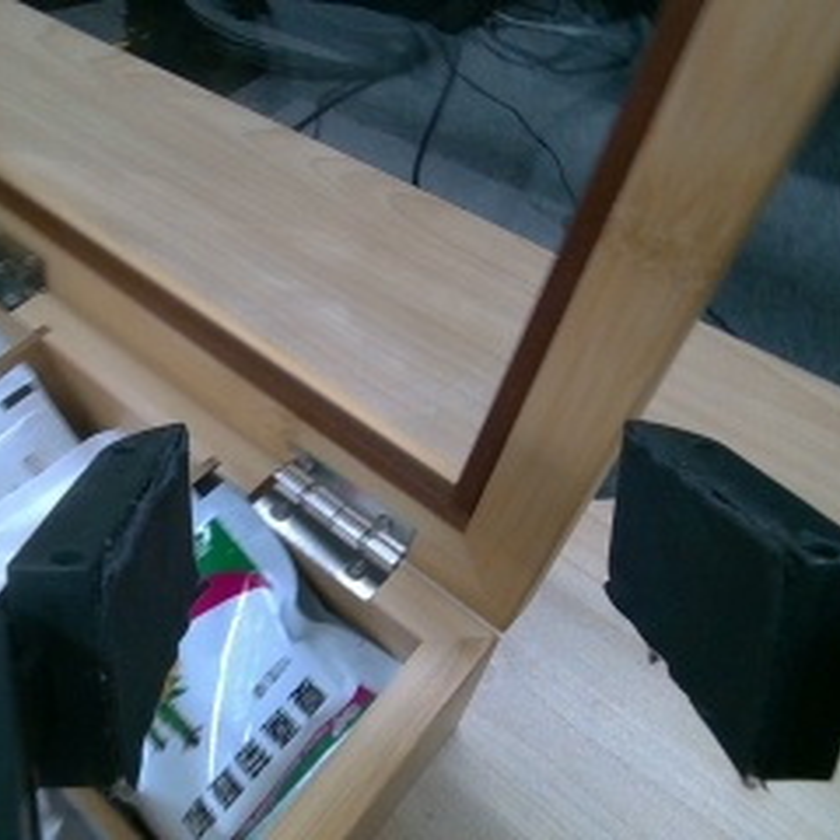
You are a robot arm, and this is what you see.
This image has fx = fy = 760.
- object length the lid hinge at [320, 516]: 3.6cm
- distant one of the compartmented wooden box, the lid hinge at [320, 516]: the compartmented wooden box
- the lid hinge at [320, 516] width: 1.9cm
